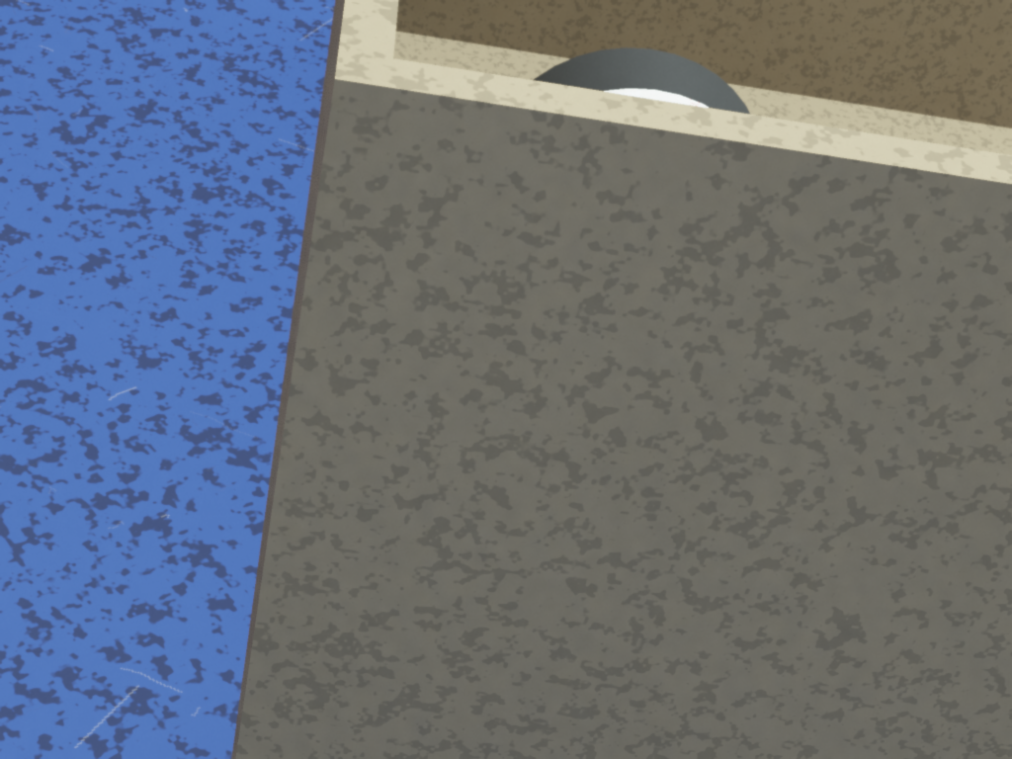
Could you work out the distance between the surface at (969,365) and the surface at (845,386)? Use a full sentence.
=> The actual distance between the surface at (969,365) and the surface at (845,386) is close to 0.010 m.
Tell me by how much the surface at (282,361) is farther from the camera than the surface at (969,365). Use a full sentence.
=> Subtracting the depth of the surface at (969,365) from that of the surface at (282,361) gives 0.221 m.
What's the camera's distance to the surface at (825,589)? Use a full sentence.
=> The surface at (825,589) has a depth from the camera of 0.190 m.
